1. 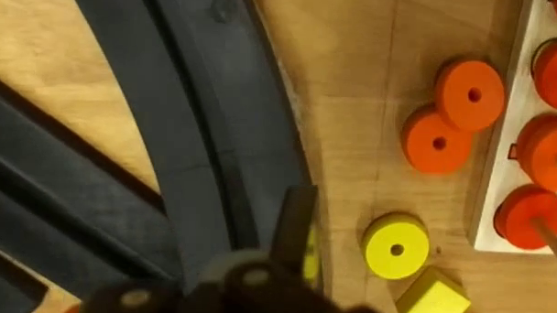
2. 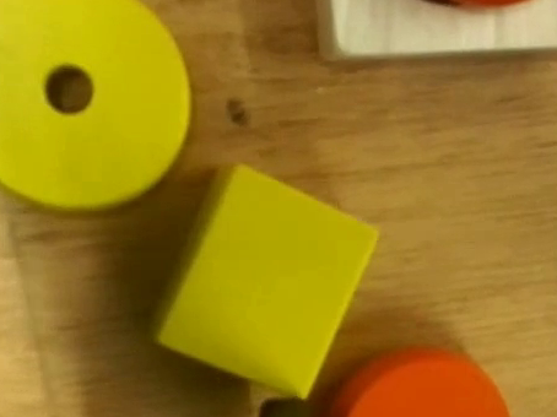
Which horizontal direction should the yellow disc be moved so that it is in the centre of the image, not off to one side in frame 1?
Left

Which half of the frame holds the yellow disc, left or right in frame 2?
Left

